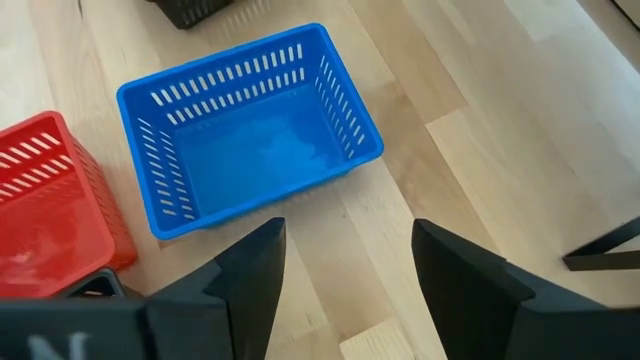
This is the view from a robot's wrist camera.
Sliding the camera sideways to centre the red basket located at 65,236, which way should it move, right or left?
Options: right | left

left

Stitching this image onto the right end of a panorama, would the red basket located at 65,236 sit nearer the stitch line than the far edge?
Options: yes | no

yes

